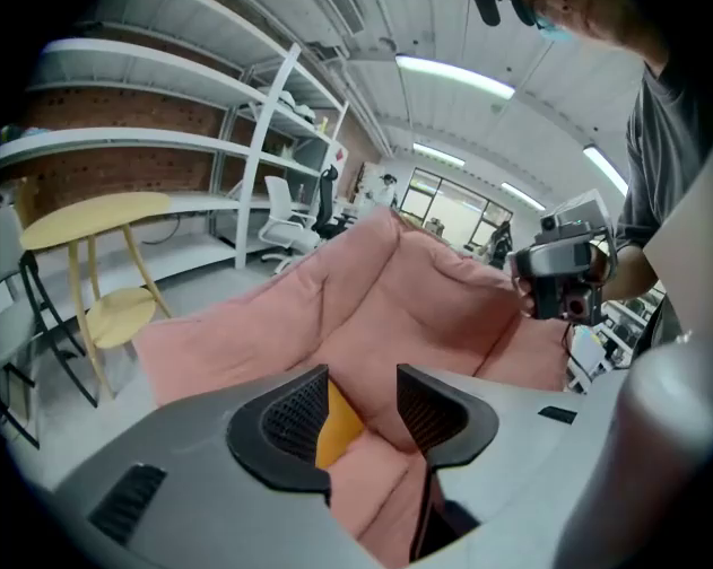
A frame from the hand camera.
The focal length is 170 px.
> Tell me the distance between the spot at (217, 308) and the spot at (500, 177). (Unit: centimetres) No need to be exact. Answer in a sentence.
The direct distance between the spot at (217, 308) and the spot at (500, 177) works out to 529 cm.
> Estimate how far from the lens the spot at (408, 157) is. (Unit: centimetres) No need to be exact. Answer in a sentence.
The camera is separated from the spot at (408, 157) by 439 cm.
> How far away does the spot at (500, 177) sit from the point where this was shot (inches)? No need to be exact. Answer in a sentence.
The spot at (500, 177) sits 117 in from the camera.
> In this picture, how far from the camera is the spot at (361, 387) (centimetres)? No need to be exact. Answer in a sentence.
The range from the camera to the spot at (361, 387) is 40 cm.
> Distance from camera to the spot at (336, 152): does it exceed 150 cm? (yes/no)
Yes.
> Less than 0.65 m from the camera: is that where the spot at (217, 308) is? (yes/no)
Yes.
